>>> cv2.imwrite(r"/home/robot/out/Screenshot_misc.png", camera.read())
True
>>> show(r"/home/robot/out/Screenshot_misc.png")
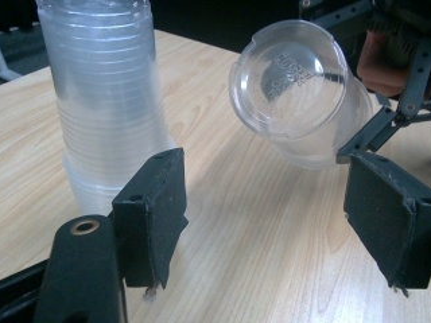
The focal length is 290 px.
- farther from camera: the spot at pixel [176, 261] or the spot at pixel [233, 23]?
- The spot at pixel [233, 23]
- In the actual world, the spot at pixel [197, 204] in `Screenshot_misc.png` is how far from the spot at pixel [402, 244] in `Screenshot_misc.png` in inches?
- About 9.0 inches
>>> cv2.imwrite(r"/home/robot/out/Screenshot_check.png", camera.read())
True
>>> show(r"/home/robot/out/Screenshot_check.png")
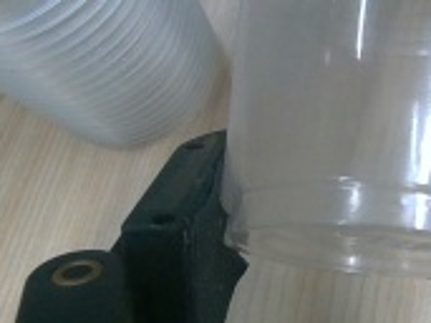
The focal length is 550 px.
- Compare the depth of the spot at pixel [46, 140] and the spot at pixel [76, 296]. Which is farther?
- The spot at pixel [46, 140]
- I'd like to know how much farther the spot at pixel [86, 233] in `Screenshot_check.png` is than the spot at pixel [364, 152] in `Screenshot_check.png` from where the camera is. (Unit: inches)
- About 5.7 inches
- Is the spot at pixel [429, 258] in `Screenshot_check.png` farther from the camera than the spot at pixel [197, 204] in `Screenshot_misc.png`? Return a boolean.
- False
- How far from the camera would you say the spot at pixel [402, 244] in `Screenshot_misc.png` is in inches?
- About 2.8 inches
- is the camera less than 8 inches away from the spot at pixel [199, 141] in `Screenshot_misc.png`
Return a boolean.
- False
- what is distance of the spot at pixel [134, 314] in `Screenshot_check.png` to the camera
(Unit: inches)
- About 3.1 inches
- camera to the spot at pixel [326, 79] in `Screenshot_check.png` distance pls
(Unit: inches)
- About 3.0 inches
